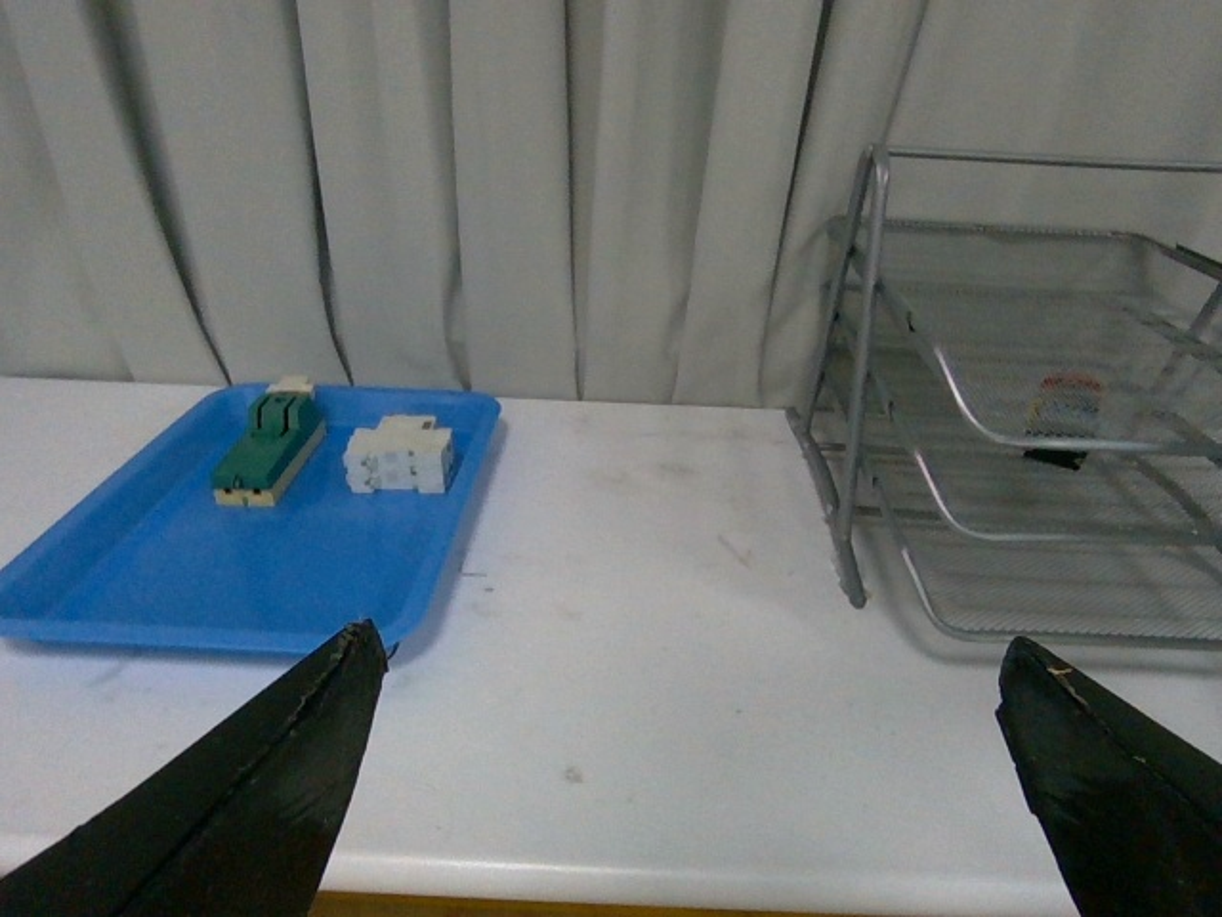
(1) What does the green-beige switch block located at column 268, row 446 measure across, in centimetres?
Solution: The green-beige switch block located at column 268, row 446 is roughly 5.4 cm across.
(2) Not the length, the width: how wide is the white terminal block located at column 398, row 459, in centimetres?
Solution: The physical width of the white terminal block located at column 398, row 459 comes out to 8.3 cm.
(3) distance camera the flat blue tray located at column 115, row 572
Measure in centimetres.
Solution: The distance between the camera and the flat blue tray located at column 115, row 572 comes out to 51.1 cm.
